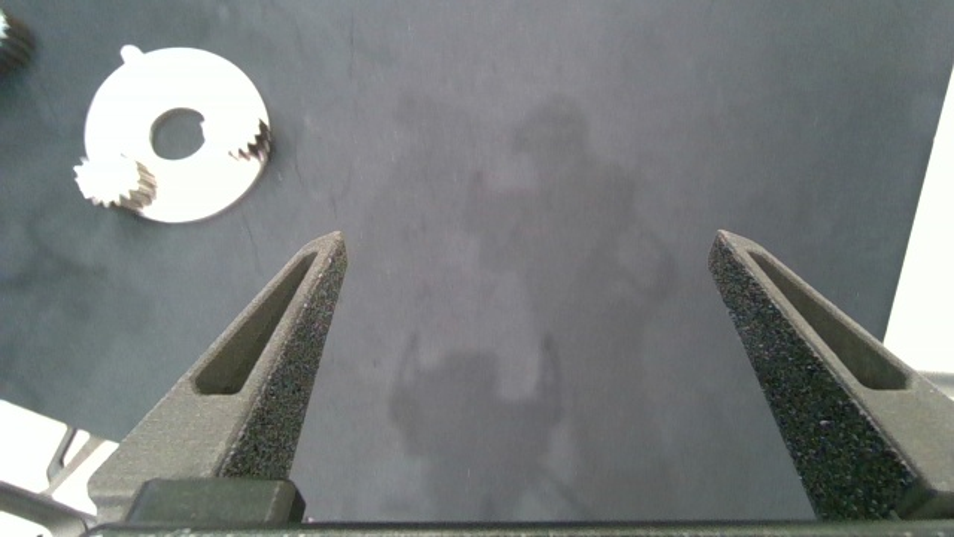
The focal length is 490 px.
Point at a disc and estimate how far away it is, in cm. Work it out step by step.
Location: (196, 188)
Edge pixels: (102, 86), (254, 180)
Apparent size = sqrt((254 - 102)**2 + (180 - 86)**2) = 179 px
True size ~ 14.3 cm
Distance = focal length * true size / apparent size = 490 * 14.3 / 179 = 39.1 cm
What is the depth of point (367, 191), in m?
0.39
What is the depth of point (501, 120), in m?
0.40
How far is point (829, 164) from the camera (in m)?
0.41
